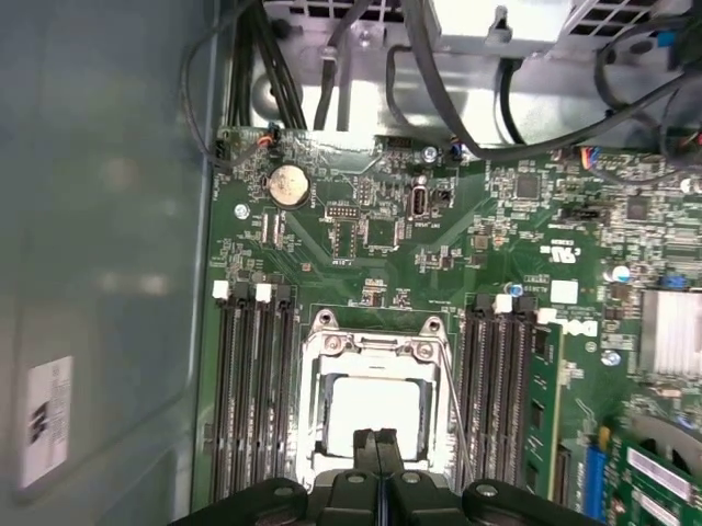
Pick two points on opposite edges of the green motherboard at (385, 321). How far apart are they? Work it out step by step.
Physical size ~ 22.9 cm
Edge pixels: (203, 319), (642, 324)
Size in the image = sqrt((642 - 203)**2 + (324 - 319)**2) = 439 px
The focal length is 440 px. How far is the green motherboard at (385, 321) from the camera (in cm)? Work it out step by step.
Distance = focal length * physical size / size in the image = 440 * 22.9 / 439 = 23.0 cm
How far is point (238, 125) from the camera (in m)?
0.24
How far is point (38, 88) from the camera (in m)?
0.10
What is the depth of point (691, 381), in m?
0.22
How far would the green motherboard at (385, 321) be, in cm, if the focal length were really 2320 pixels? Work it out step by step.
Distance = focal length * physical size / size in the image = 2320 * 22.9 / 439 = 121.0 cm
